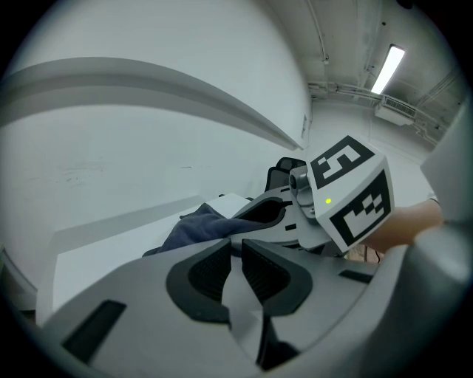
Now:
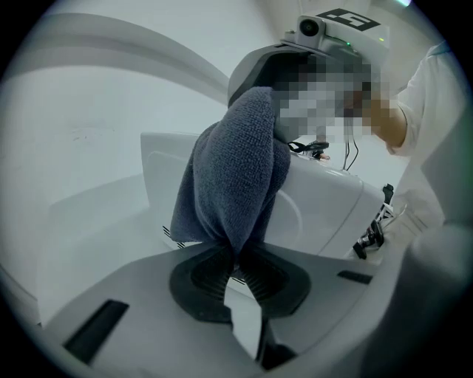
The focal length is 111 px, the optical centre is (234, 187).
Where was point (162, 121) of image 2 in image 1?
[156, 156]
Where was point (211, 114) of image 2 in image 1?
[218, 141]
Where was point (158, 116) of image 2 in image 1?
[150, 151]
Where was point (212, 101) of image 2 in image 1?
[218, 125]
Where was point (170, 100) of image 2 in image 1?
[163, 132]
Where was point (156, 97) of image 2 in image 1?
[145, 130]
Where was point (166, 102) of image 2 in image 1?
[159, 134]
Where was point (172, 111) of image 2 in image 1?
[167, 144]
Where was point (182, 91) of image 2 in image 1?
[178, 119]
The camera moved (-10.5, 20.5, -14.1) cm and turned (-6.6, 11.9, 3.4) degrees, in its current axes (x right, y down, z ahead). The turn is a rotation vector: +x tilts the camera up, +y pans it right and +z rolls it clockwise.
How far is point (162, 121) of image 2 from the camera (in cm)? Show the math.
Same point in image 1: (156, 156)
Lens distortion: too large to triangulate
Estimated depth ≈ 54.4 cm
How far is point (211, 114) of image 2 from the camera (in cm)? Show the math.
Same point in image 1: (218, 141)
Lens distortion: too large to triangulate
Estimated depth ≈ 85.3 cm
